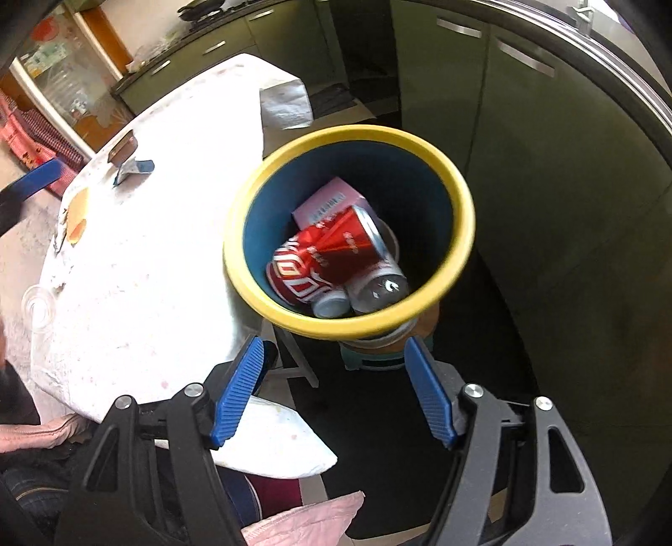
Range to the spot at x=340, y=327? Use inches.
Answer: About 6.9 inches.
Range to the spot at x=166, y=207? Use inches.
Answer: About 8.4 inches.
Range to the spot at x=468, y=321? Use inches.
Answer: About 29.5 inches.
Range to the spot at x=234, y=195? Use inches.
Answer: About 10.0 inches.
Range to the spot at x=546, y=311? Use inches.
Answer: About 18.5 inches.
Range to the spot at x=127, y=389? Use inches.
Answer: About 5.9 inches.
